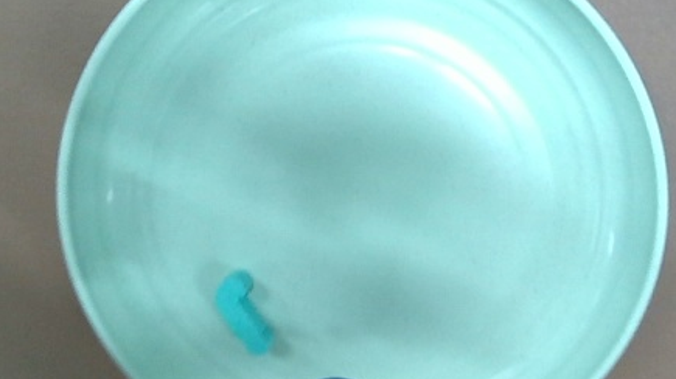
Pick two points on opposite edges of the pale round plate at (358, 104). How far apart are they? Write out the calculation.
Real span: about 19.4 cm
Opposite edges: (61, 157), (666, 201)
Apparent span = sqrt((666 - 61)^2 + (201 - 157)^2) = 607 px
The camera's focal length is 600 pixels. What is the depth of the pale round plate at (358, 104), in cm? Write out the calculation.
Distance from the camera = focal length * real span / apparent span = 600 * 19.4 / 607 = 19.2 cm
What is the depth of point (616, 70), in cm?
18.4
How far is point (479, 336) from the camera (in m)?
0.224
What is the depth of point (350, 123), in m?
0.207
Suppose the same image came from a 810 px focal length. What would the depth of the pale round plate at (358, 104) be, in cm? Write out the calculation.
Distance from the camera = focal length * real span / apparent span = 810 * 19.4 / 607 = 25.9 cm
